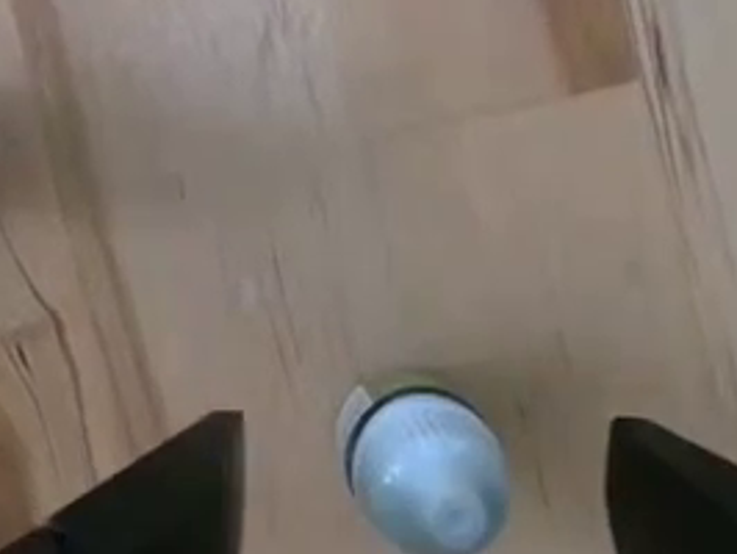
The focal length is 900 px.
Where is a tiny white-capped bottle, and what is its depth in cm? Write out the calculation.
Position in the image: (425, 463)
Edges: (369, 519), (475, 413)
Apparent size = √((475 − 369)² + (519 − 413)²) = 150 px
Real size ≈ 1.7 cm
Depth = focal length × real size / apparent size = 900 × 1.7 / 150 = 10.2 cm
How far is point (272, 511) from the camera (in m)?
0.137
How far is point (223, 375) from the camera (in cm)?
13.6
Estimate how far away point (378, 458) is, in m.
0.098
